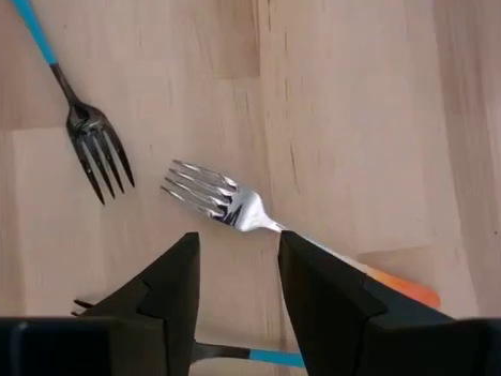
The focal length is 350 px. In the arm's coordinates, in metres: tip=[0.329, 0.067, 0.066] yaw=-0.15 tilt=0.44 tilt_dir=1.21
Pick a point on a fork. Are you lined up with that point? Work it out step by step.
Fork: at (228, 202)
Where the gripper would land: (216, 229)
Gap right in the image ≈ 0.005 m
Gap up in the image ≈ 0.014 m
Image right, in the arm's axes = (cos(yaw), sin(yaw)) = (cos(-0.15), sin(-0.15)) = (0.989, -0.149)
Image up, in the arm's axes = (-sin(yaw), cos(yaw)) = (0.149, 0.989)
Move = gap right × image right + gap up × image up = 0.005 × (0.989, -0.149) + 0.014 × (0.149, 0.989) = (0.007, 0.013) m
New position = tip + move = (0.329, 0.067) + (0.007, 0.013) = (0.336, 0.080) m
Length of the move = √(0.007² + 0.013²) = 0.015 m
Lined up (within 0.02 m)? 0.015 < 0.02, so yes
